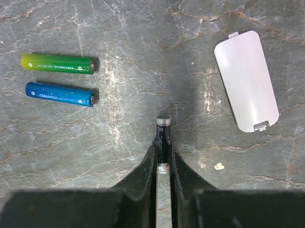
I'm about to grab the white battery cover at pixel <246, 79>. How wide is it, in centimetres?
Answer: About 2.8 centimetres.
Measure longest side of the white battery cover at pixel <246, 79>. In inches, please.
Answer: About 2.5 inches.
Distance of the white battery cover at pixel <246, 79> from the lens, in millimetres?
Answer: About 128 millimetres.
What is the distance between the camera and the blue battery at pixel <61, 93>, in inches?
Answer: About 5.1 inches.
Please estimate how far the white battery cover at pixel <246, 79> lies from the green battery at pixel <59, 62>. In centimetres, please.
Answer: About 11.5 centimetres.
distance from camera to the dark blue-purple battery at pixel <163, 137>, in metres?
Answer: About 0.138 metres.
